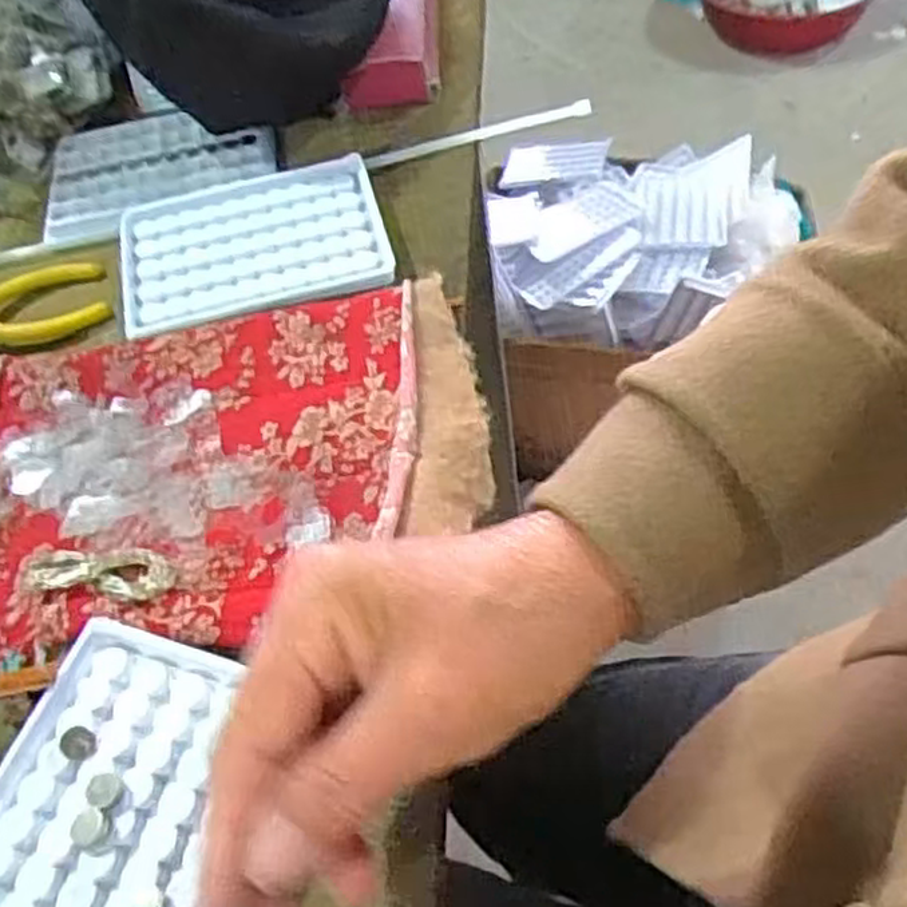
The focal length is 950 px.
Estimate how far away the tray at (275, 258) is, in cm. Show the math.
Endpoints: (121, 273), (382, 217)
Physical span ≈ 13.3 cm
Span in the image = √((382 - 121)² + (273 - 217)²) = 267 px
Distance from the camera = focal length · physical span / span in the image = 950 · 13.3 / 267 = 47.3 cm
